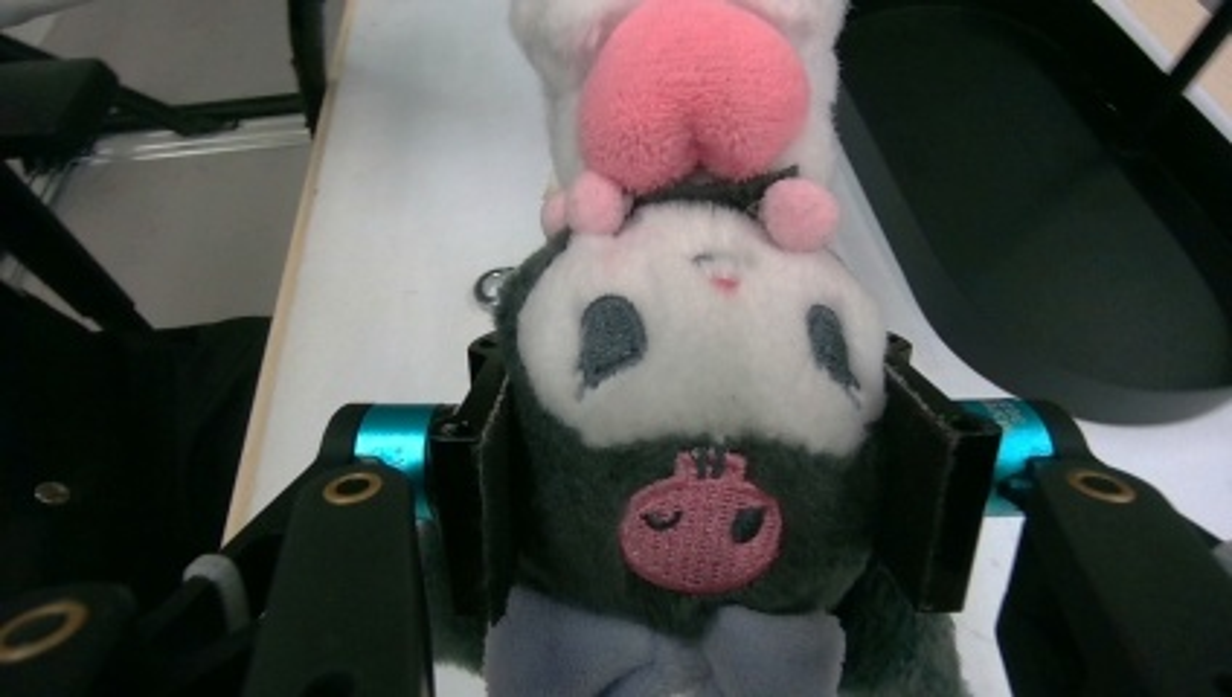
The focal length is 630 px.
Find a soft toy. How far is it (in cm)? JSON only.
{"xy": [690, 82], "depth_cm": 6.5}
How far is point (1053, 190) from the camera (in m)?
0.322
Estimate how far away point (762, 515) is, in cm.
6.2
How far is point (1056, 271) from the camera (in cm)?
29.5
